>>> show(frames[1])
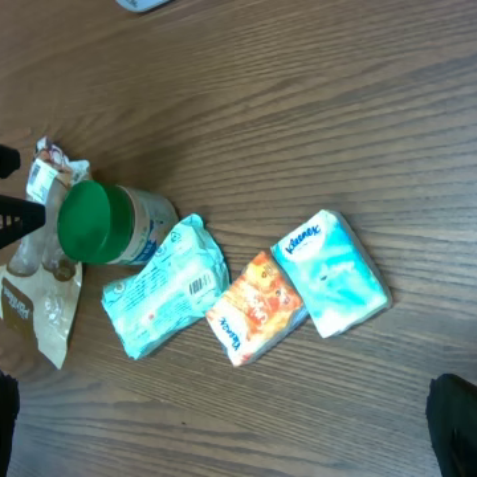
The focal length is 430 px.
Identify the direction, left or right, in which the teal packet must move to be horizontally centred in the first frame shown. right
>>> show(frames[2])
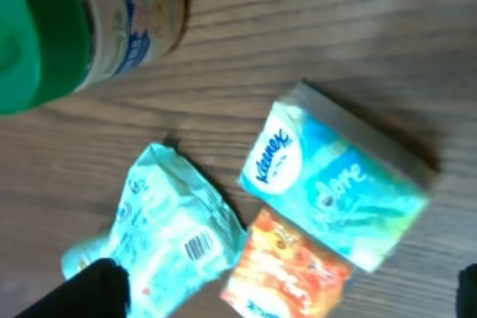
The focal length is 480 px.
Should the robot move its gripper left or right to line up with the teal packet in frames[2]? right
